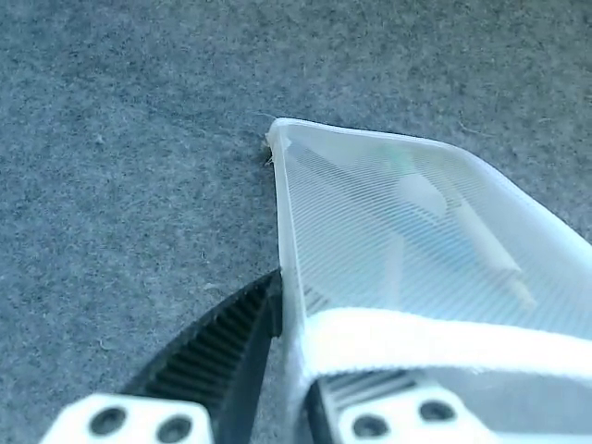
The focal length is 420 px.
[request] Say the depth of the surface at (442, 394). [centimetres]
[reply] 7.7 centimetres
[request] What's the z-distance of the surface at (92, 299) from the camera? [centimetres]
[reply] 27.2 centimetres
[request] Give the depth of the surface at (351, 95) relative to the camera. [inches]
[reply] 11.3 inches
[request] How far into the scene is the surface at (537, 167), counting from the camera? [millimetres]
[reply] 286 millimetres
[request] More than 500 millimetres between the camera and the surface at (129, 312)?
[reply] no
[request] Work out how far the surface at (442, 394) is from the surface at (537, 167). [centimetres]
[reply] 26.0 centimetres
